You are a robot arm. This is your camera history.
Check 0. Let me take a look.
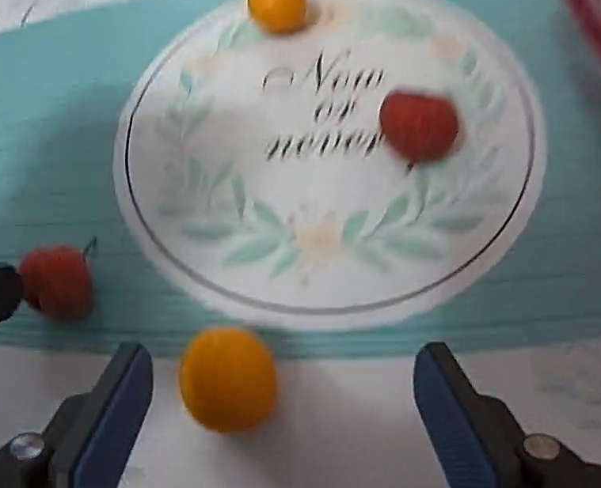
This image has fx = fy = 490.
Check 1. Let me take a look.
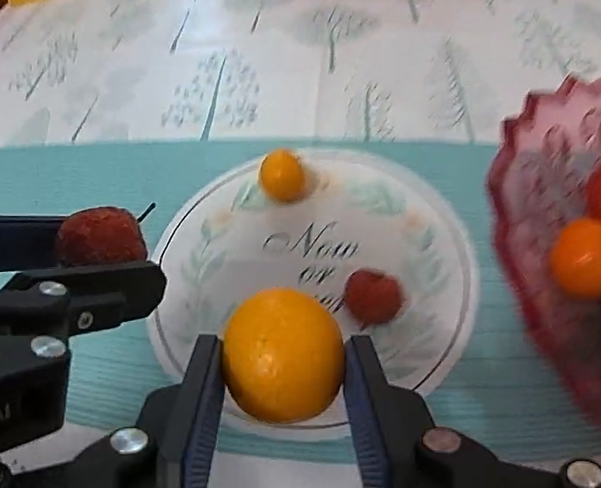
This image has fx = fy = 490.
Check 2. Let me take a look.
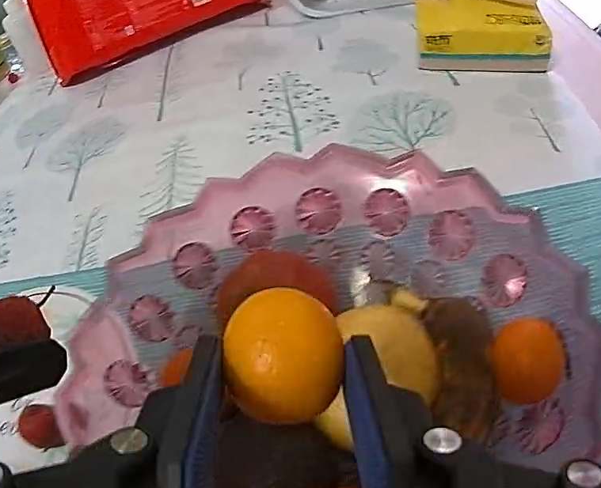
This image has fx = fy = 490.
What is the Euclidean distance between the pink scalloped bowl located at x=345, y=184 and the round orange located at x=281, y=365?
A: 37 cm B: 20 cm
B

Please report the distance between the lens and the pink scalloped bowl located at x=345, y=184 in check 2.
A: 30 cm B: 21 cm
A

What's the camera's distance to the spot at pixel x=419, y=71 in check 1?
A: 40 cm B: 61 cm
A

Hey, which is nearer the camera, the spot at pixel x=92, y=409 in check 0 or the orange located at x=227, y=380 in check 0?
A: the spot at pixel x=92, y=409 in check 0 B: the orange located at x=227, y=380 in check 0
A

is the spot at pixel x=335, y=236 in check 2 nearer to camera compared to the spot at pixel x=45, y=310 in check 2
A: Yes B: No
A

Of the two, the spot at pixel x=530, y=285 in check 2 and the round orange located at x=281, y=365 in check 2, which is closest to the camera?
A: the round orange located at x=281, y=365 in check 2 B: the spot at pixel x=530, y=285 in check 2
A

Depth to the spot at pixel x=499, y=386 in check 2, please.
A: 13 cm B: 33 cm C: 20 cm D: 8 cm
C

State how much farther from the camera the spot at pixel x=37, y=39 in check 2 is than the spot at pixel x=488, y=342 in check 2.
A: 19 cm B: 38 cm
B

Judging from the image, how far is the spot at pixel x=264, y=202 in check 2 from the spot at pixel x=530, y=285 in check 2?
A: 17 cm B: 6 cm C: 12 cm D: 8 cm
A

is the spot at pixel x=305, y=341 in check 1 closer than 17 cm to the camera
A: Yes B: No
A

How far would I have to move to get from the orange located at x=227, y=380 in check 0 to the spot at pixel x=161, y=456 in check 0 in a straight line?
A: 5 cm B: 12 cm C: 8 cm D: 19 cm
A

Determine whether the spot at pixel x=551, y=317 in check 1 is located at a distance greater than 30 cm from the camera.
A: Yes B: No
B

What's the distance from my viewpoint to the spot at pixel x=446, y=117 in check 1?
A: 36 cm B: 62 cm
A

